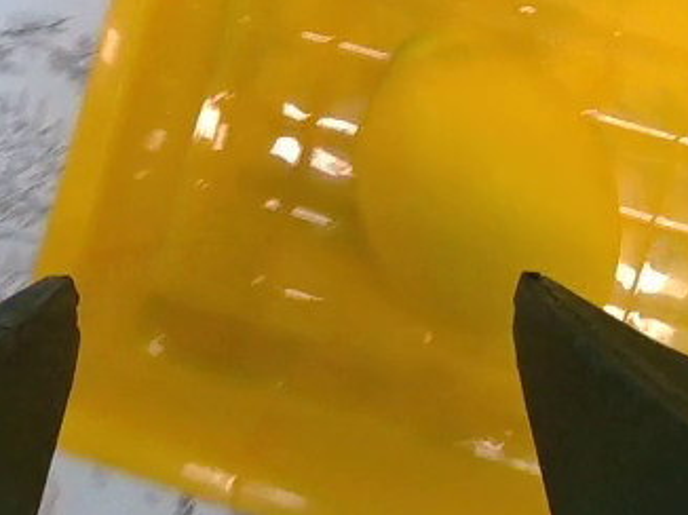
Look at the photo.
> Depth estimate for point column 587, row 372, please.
In this image, the depth of point column 587, row 372 is roughly 116 mm.
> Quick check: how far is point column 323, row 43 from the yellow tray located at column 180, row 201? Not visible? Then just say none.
The vector from point column 323, row 43 to the yellow tray located at column 180, row 201 has a length of 67 mm.
